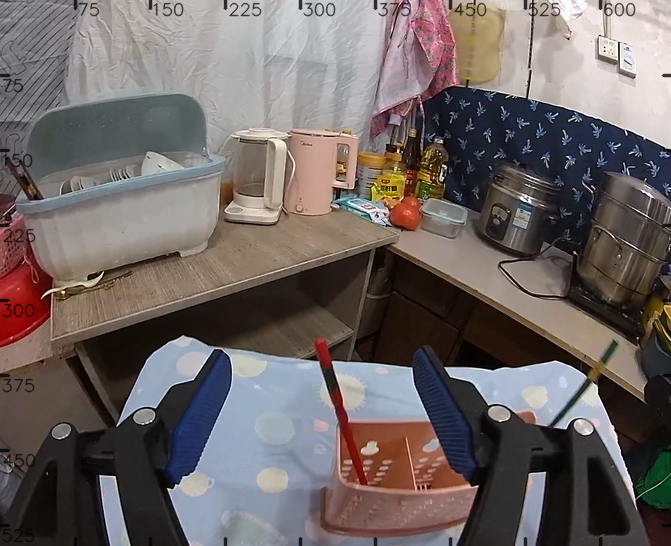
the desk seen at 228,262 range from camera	23 in
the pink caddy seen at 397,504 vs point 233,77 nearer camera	The pink caddy seen at 397,504
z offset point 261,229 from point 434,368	26 in
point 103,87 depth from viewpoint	19 in
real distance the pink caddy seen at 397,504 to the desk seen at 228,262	20 in
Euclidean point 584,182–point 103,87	51 in
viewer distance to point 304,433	14 in
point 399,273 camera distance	39 in
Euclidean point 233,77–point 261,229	17 in
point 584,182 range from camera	27 in
